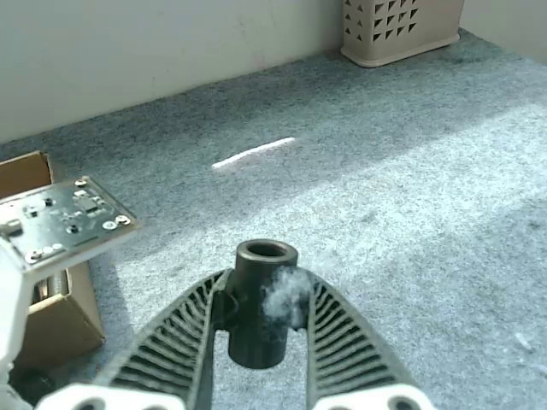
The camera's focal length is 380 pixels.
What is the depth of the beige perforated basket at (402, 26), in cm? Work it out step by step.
True size ≈ 14.1 cm
Edge pixels: (343, 33), (457, 33)
Apparent size = 457 − 343 = 114 px
Depth = focal length × true size ÷ apparent size = 380 × 14.1 ÷ 114 = 47.0 cm
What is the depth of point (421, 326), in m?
0.23
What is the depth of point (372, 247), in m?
0.27
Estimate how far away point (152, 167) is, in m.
0.35
